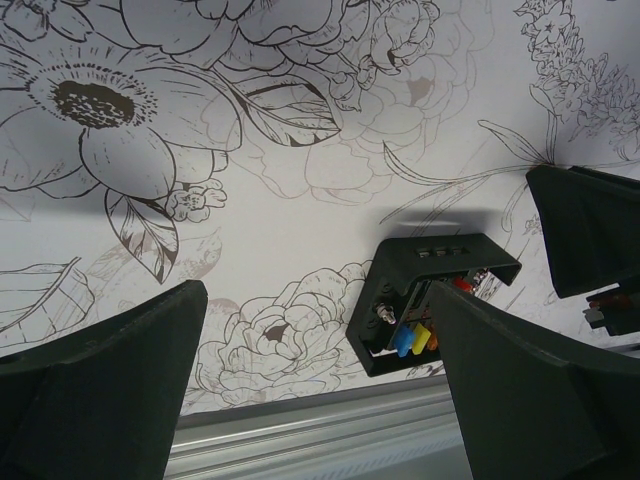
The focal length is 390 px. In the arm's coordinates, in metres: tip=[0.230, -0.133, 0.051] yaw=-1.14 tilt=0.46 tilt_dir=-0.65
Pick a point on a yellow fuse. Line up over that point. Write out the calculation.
Yellow fuse: at (423, 334)
Where the gripper would land: (265, 221)
Offset right in the picture ≈ 0.083 m
Offset up in the picture ≈ -0.090 m
Picture right, in the arm's axes = (cos(yaw), sin(yaw)) = (cos(-1.14), sin(-1.14)) = (0.418, -0.909)
Picture up, in the arm's axes = (-sin(yaw), cos(yaw)) = (0.909, 0.418)
Move = offset right * picture right + offset up * picture up = 0.083 * (0.418, -0.909) + (-0.090) * (0.909, 0.418) = (-0.047, -0.113) m
New position = tip + move = (0.230, -0.133) + (-0.047, -0.113) = (0.183, -0.246) m
Length of the move = sqrt((-0.047)^2 + (-0.113)^2) = 0.122 m
Lined up already (within 0.02 m)? 0.122 >= 0.02, so no
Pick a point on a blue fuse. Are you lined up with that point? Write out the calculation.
Blue fuse: at (403, 340)
Where the gripper would land: (265, 221)
Offset right in the picture ≈ 0.070 m
Offset up in the picture ≈ -0.090 m
Picture right, in the arm's axes = (cos(yaw), sin(yaw)) = (cos(-1.14), sin(-1.14)) = (0.418, -0.909)
Picture up, in the arm's axes = (-sin(yaw), cos(yaw)) = (0.909, 0.418)
Move = offset right * picture right + offset up * picture up = 0.070 * (0.418, -0.909) + (-0.090) * (0.909, 0.418) = (-0.053, -0.101) m
New position = tip + move = (0.230, -0.133) + (-0.053, -0.101) = (0.177, -0.234) m
Length of the move = sqrt((-0.053)^2 + (-0.101)^2) = 0.114 m
Lined up (within 0.02 m)? 0.114 >= 0.02, so no
